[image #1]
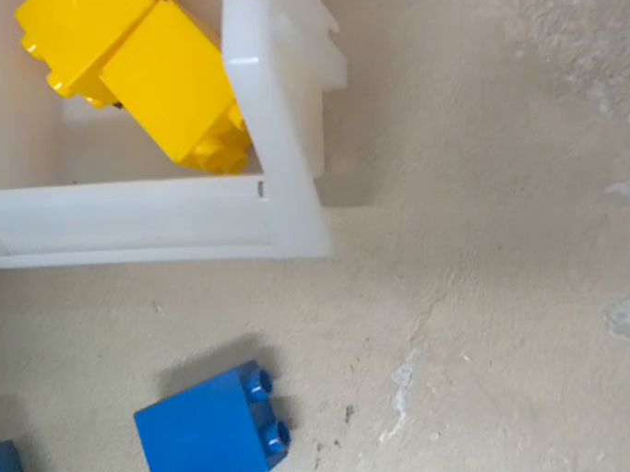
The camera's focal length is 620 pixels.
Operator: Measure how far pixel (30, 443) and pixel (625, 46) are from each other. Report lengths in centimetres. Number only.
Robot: 24.2
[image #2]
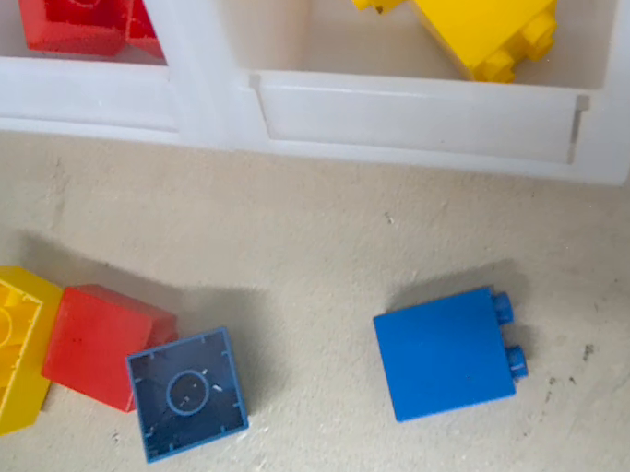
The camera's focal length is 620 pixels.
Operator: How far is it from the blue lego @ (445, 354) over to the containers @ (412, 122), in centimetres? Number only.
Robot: 6.9
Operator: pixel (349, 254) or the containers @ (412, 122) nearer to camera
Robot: containers @ (412, 122)
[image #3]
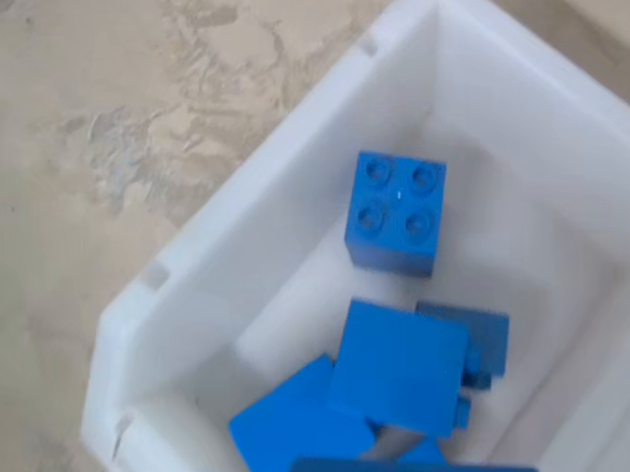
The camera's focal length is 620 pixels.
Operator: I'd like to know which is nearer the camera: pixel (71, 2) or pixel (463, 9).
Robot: pixel (463, 9)
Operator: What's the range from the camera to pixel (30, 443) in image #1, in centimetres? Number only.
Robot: 24.7
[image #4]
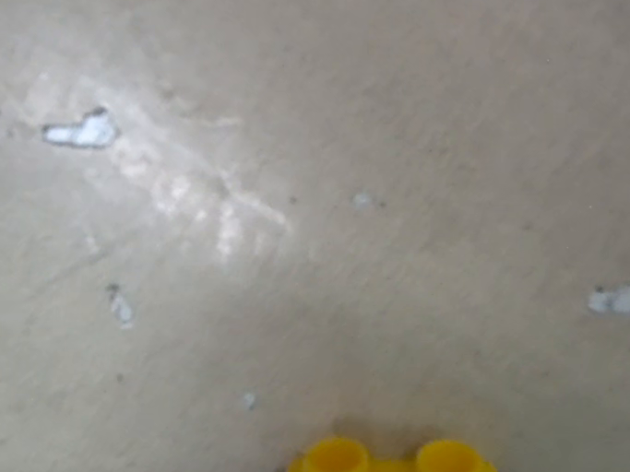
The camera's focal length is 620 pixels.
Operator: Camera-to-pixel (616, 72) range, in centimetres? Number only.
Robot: 7.9
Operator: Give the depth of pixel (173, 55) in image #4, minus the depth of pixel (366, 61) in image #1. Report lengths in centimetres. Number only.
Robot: -12.2
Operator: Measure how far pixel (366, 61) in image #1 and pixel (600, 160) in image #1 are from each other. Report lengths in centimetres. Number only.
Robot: 8.2
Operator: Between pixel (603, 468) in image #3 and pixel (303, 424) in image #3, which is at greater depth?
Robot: pixel (303, 424) in image #3
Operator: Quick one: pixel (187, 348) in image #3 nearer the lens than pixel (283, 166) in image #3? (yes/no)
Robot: No
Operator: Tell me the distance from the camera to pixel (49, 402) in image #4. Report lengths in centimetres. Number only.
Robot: 10.2
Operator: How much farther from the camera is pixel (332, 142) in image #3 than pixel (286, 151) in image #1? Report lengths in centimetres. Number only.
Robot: 4.6
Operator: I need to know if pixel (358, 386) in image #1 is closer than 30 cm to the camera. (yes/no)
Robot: Yes
